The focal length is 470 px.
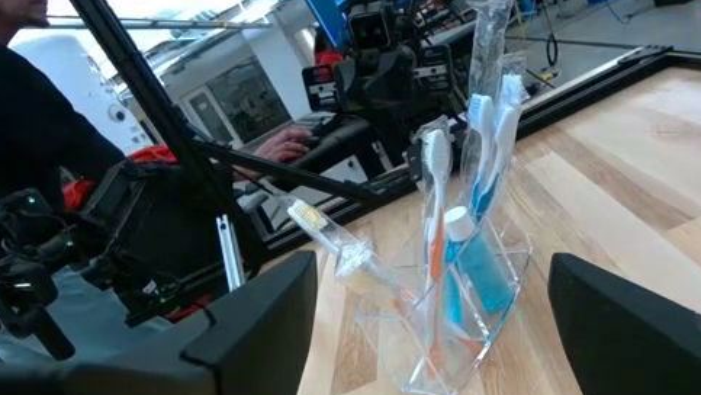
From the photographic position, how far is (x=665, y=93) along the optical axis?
0.593 metres

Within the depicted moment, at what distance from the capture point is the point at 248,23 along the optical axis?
5.097 m

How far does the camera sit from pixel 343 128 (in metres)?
1.248

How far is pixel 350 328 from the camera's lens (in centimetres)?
48.9

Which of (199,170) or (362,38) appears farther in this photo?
(199,170)

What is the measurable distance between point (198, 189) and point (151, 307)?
0.250 meters

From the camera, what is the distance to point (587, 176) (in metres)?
0.511

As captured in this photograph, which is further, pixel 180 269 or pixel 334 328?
pixel 180 269

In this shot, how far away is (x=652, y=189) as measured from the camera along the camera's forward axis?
423 millimetres

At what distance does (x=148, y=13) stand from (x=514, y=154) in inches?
203.41

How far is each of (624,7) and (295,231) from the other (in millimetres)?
5540

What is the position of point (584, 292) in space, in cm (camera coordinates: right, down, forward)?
(4.4, 1.8, 8.6)

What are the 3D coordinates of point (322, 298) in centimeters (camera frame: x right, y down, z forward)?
(-3.3, 12.4, 58.4)

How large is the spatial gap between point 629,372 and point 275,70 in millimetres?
5412

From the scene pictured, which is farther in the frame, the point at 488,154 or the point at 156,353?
the point at 488,154

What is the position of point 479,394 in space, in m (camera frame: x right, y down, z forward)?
(0.091, 0.137, 0.323)

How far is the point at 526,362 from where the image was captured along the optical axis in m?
0.325

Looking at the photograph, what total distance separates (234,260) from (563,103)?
0.574m

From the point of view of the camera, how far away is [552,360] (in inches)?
12.35

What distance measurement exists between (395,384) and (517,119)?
0.230 m

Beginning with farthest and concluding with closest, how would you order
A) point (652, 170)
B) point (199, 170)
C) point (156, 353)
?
point (199, 170) > point (652, 170) > point (156, 353)

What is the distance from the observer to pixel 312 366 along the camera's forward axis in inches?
18.25

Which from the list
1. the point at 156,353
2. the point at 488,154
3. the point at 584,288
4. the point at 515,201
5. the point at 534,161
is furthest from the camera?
the point at 534,161
